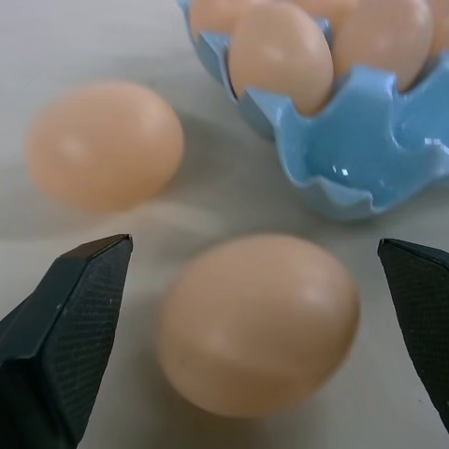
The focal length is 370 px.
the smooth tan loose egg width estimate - 4.8 cm
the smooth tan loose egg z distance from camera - 7.9 cm
